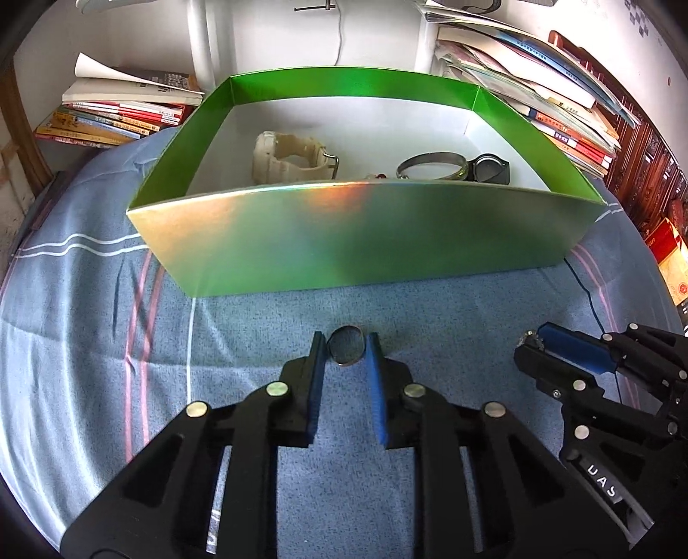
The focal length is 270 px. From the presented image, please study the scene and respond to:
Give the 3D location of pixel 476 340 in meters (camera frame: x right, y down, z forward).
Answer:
(0.076, 0.038, 0.134)

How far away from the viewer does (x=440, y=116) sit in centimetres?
25.0

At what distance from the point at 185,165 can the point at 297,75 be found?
0.15 meters

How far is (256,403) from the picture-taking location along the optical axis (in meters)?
0.07

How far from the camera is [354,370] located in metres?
0.12

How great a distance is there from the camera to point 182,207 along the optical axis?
3.29 inches

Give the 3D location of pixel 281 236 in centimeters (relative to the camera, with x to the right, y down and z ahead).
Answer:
(-2.6, -1.5, 10.5)

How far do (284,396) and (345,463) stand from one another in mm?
57

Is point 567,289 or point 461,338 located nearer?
point 461,338

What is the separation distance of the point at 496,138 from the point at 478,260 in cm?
17.5

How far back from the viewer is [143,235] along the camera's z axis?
3.56 inches

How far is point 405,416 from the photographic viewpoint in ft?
0.23

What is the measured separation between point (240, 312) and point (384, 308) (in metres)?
0.08

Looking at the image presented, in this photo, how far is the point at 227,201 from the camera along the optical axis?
86 millimetres

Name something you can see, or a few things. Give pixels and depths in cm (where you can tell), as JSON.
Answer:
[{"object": "green box", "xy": [356, 240], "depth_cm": 11.4}, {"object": "metal bangle", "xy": [430, 165]}, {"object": "white lamp post", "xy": [199, 38]}, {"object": "cream watch", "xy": [292, 156]}, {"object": "plain dark metal ring", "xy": [346, 353]}, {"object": "black watch", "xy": [490, 168], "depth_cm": 19.0}]

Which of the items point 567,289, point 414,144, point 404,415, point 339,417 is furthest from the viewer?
point 414,144

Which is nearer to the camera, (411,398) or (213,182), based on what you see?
(411,398)

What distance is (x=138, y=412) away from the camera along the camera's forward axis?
0.10 m
